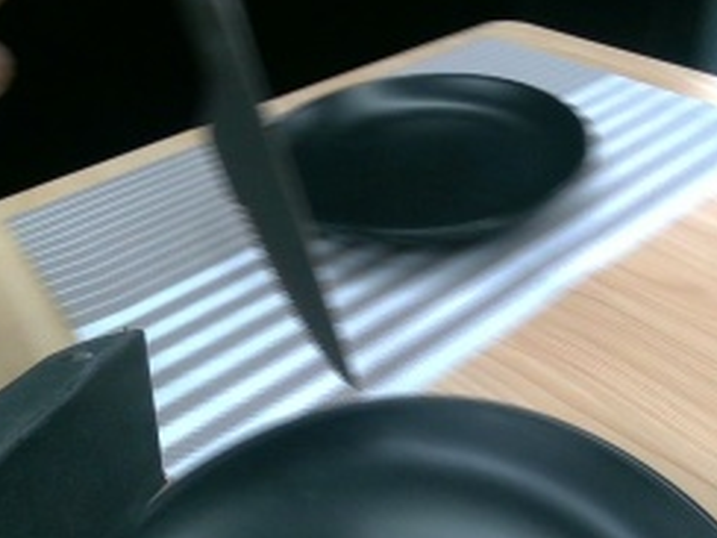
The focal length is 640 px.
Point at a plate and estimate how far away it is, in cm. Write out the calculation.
Position in the image: (436, 154)
Endpoints: (295, 158), (580, 158)
Span in the image = 580 - 295 = 285 px
Physical span ~ 18.3 cm
Distance from the camera = focal length * physical span / span in the image = 640 * 18.3 / 285 = 41.1 cm
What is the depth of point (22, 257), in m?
0.38
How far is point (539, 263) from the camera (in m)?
0.34
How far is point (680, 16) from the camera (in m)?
1.33
